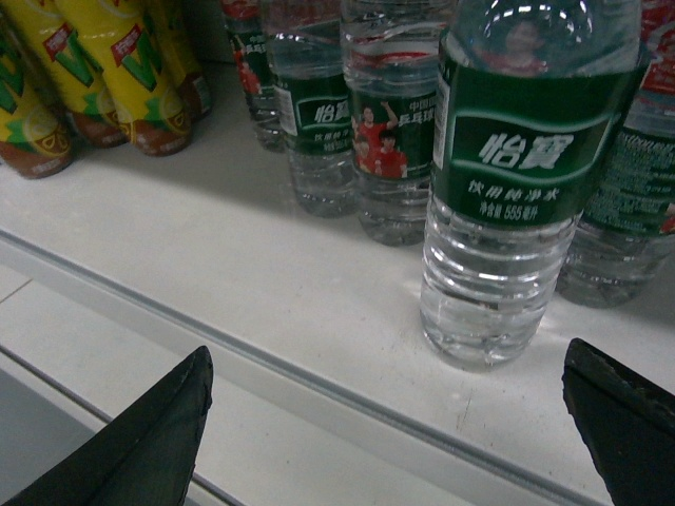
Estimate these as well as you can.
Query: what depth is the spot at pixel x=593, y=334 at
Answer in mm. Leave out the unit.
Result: 241
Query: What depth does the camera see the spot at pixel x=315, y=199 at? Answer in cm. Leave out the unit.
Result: 32.6
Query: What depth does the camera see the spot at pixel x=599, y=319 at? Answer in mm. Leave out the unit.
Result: 247
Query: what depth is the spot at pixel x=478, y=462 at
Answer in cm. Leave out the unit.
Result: 20.6
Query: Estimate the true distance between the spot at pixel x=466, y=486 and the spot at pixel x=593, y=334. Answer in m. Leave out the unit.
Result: 0.113
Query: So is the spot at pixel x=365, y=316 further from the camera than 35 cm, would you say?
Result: no
